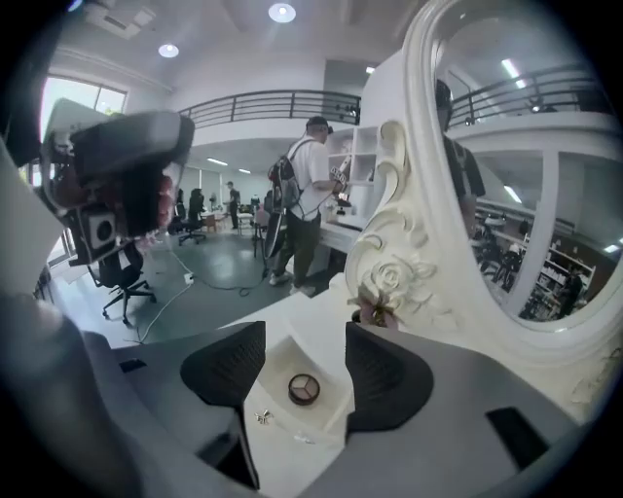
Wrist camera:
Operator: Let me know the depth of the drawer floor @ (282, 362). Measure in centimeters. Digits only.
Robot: 20.9
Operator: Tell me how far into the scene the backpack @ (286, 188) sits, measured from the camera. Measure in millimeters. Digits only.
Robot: 1148
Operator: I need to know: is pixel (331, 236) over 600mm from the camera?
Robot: yes
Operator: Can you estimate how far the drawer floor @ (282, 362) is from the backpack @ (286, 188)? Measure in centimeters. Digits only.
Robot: 117.4
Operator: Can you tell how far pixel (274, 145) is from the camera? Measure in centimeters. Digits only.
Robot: 318.2
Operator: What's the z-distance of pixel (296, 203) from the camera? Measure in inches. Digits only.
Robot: 48.4
